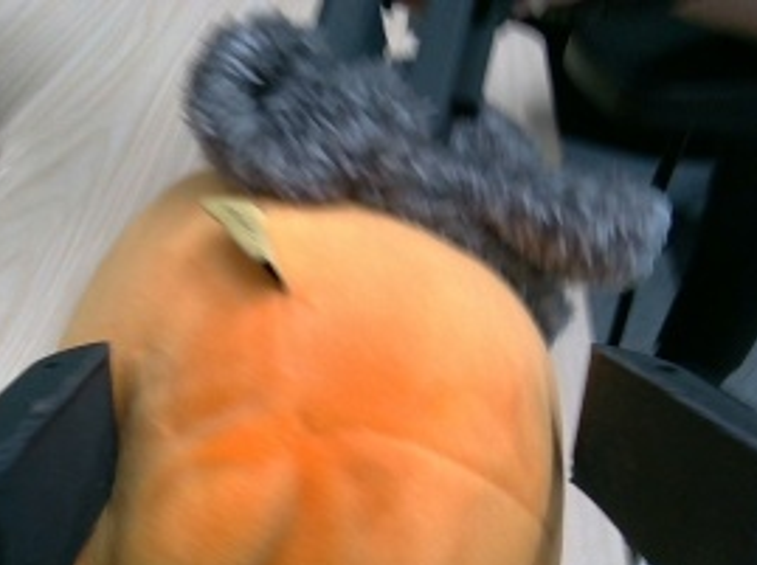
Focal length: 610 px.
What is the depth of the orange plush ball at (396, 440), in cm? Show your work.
Actual span ≈ 6.3 cm
Edges: (119, 422), (555, 451)
Span in pixels = sqrt((555 - 119)^2 + (451 - 422)^2) = 437 px
Distance from the camera = focal length * actual span / span in pixels = 610 * 6.3 / 437 = 8.8 cm
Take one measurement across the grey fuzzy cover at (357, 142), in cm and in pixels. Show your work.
Actual span ≈ 9.6 cm
Edges: (195, 63), (637, 280)
Span in pixels = sqrt((637 - 195)^2 + (280 - 63)^2) = 492 px
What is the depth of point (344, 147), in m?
0.106
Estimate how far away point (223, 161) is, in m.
0.107
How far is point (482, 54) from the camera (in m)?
0.125
